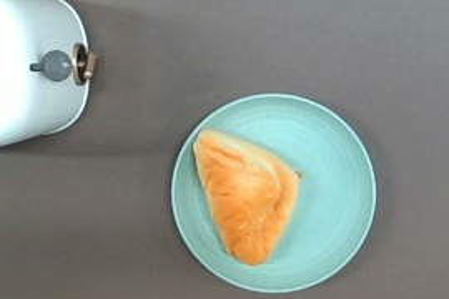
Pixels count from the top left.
Estimate the plate's real width, not how big it looks in the image.
200 mm
Quick check: width of the triangular orange pastry?
97 mm
farther from camera: the plate or the cream-white toaster?
the plate
